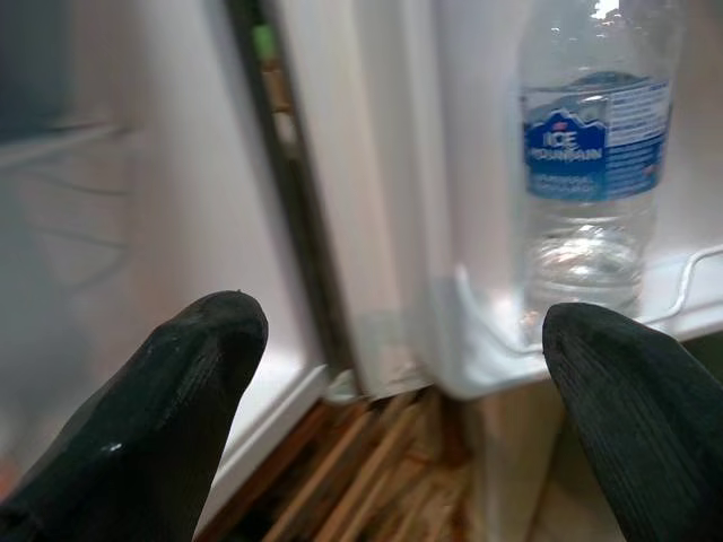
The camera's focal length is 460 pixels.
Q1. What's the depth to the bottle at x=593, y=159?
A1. 20.3 cm or so.

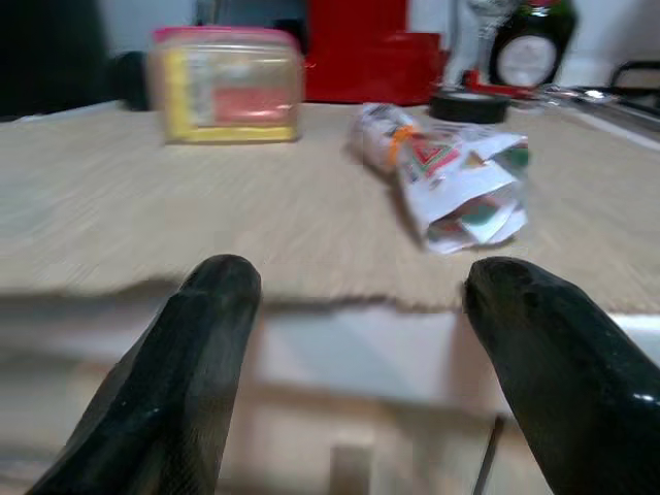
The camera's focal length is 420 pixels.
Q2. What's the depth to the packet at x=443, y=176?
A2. 13.3 cm or so.

